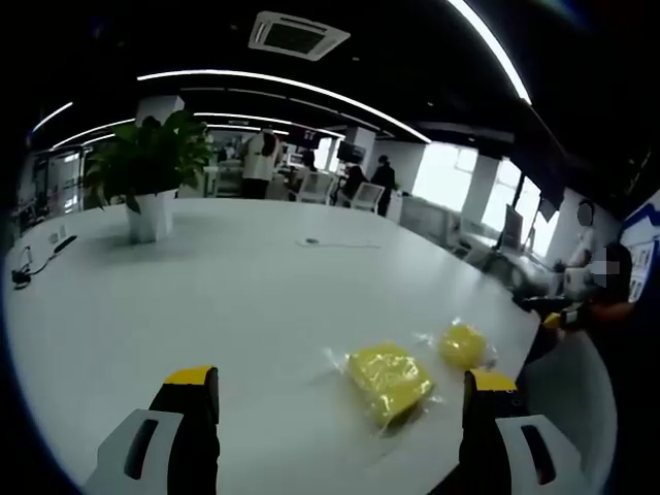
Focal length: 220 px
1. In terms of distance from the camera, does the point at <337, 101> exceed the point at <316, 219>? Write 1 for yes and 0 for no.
1
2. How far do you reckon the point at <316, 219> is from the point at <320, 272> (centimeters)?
approx. 46.8 cm
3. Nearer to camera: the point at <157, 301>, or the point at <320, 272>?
the point at <157, 301>
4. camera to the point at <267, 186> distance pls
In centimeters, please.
approx. 254.6 cm
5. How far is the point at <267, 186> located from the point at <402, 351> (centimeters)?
approx. 277.8 cm
